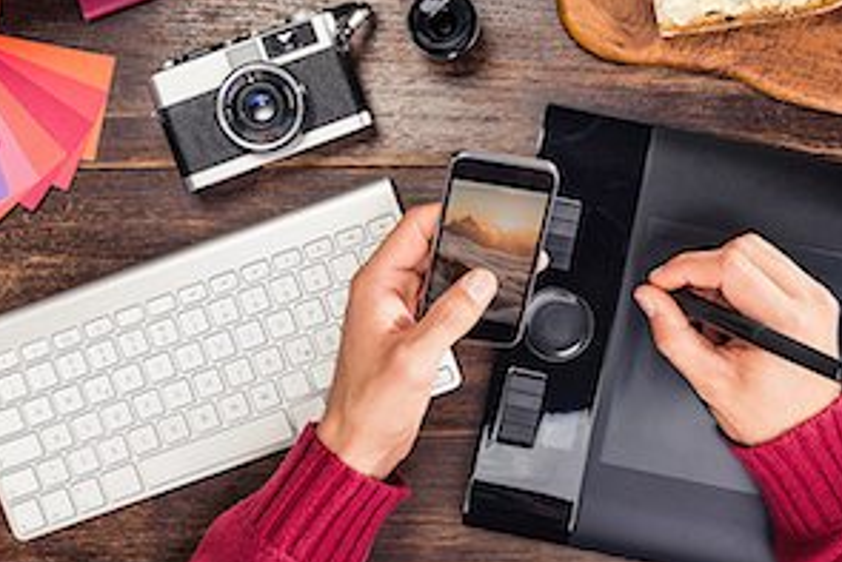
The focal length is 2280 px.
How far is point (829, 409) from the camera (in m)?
1.42
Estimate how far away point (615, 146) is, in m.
1.46
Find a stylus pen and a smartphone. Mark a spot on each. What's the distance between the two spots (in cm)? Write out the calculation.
Stylus pen: at (766, 338), depth ≈ 139.6 cm
Smartphone: at (495, 235), depth ≈ 139.4 cm
Difference in the image plane ≈ 17.7 cm
Depth difference = 139.6 − 139.4 = 0.2 cm
Straight-line distance = √(difference in the image plane² + depth difference²) = √(17.7² + 0.2²) = 17.7 cm
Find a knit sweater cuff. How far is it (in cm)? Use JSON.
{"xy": [829, 466], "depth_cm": 142.1}
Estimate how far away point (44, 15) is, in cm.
145.2
